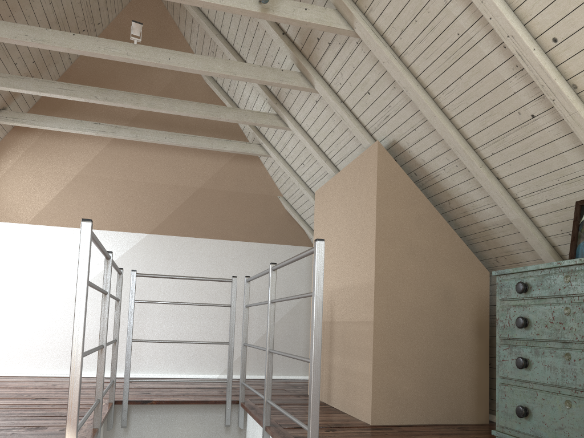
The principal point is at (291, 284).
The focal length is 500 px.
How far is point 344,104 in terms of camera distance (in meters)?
2.87

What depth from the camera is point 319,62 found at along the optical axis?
2761mm

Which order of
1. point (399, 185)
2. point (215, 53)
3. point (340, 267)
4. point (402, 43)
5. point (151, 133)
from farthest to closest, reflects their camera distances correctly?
1. point (151, 133)
2. point (215, 53)
3. point (340, 267)
4. point (399, 185)
5. point (402, 43)

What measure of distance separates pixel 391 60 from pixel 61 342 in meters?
3.52

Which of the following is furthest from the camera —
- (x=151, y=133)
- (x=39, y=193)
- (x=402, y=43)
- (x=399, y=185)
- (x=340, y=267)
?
(x=39, y=193)

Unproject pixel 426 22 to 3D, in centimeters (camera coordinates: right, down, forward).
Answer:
(55, -107, 204)

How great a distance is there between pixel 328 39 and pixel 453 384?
1955 millimetres

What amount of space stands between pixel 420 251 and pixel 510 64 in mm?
1102

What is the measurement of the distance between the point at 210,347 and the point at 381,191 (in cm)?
251

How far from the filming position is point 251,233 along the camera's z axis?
476 cm

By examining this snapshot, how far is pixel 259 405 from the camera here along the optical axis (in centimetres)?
315

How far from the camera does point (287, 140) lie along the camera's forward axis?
3733 mm

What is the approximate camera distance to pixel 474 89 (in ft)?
6.92

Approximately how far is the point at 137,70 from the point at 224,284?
194 centimetres

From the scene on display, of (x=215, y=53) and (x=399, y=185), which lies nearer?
(x=399, y=185)

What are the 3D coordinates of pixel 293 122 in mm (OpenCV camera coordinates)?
(10, -1103, 3418)

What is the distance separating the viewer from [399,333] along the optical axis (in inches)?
107

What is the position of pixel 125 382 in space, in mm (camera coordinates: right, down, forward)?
(-1040, 618, 3138)

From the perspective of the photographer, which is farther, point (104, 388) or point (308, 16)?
point (104, 388)

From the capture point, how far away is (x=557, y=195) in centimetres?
219

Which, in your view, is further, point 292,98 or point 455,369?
point 292,98

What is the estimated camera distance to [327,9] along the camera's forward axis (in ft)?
7.54

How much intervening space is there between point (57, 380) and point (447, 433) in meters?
3.08
